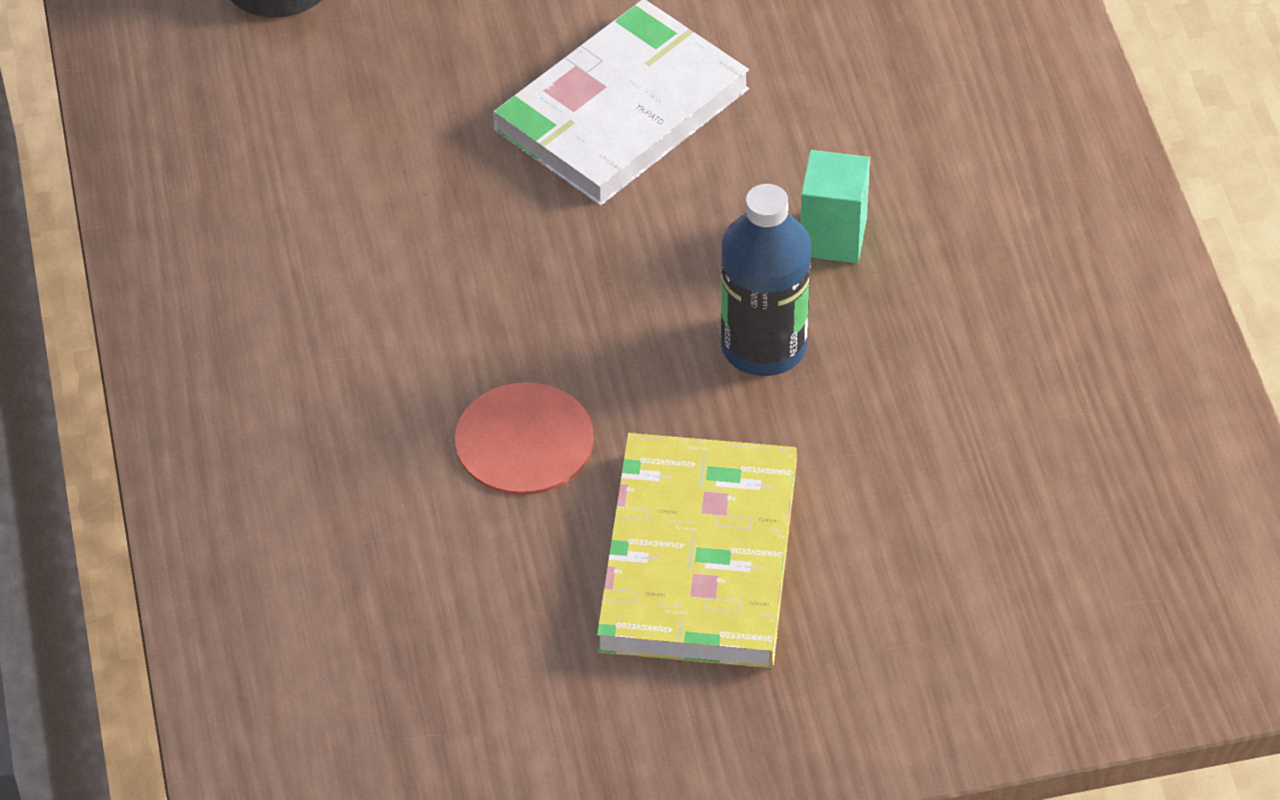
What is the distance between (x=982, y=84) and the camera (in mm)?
2831

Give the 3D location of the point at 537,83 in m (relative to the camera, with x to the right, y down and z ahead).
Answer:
(-0.081, -0.251, 2.807)

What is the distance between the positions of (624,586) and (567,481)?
0.120 meters

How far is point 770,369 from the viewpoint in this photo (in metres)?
2.641

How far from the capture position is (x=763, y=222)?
8.326 ft

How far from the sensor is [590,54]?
282.6 cm

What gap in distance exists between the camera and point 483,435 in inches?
102.75

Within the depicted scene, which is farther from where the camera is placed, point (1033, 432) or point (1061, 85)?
point (1061, 85)

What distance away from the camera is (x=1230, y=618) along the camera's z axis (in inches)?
98.55

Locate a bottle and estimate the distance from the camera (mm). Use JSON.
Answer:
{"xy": [765, 286], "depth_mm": 2566}

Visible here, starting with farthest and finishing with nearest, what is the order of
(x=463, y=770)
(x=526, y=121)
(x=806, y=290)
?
(x=526, y=121), (x=806, y=290), (x=463, y=770)

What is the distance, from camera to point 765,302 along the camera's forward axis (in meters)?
2.580

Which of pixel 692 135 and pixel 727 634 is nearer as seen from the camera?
pixel 727 634

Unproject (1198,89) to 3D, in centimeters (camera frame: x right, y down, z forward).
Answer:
(61.8, -34.4, 391.3)

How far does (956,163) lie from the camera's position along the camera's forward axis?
277.8cm

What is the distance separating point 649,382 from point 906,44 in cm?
40.7

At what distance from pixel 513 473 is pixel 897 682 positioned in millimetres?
329

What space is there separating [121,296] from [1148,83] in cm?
157.3
